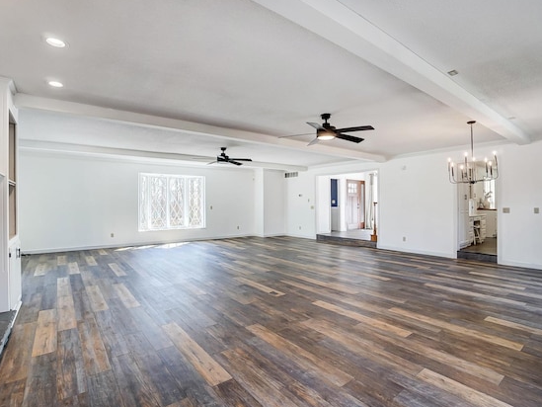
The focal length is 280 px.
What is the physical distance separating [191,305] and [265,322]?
3.45 feet

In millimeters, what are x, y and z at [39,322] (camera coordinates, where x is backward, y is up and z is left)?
(-3019, -1304, 2535)

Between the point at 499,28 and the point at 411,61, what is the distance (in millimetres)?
600

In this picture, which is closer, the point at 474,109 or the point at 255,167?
the point at 474,109

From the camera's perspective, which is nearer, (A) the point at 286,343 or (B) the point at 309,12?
(B) the point at 309,12

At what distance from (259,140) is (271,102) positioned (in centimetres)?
178

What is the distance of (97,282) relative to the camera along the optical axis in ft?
15.0

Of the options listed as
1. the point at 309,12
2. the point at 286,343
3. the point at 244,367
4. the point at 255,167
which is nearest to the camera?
the point at 309,12

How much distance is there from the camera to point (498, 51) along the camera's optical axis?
2578mm

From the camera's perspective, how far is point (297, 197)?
10867 mm

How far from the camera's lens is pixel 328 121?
180 inches

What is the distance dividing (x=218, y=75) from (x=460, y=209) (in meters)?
7.08

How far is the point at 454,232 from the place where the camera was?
675 cm

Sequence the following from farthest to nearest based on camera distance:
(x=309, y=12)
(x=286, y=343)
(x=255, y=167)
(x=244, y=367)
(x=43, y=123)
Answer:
(x=255, y=167) → (x=43, y=123) → (x=286, y=343) → (x=244, y=367) → (x=309, y=12)

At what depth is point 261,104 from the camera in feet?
12.7

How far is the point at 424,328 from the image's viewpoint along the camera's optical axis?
117 inches

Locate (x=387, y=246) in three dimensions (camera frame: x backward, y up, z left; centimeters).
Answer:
(-803, -119, -322)

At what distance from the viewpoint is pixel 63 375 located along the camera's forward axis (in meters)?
2.09

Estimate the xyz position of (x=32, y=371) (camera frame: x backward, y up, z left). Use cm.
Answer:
(-213, -130, 185)

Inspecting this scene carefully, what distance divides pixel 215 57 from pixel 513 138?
5533 millimetres

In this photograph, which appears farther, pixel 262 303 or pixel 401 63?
pixel 262 303

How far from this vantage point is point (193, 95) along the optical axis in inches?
139

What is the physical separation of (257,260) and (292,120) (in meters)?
3.29
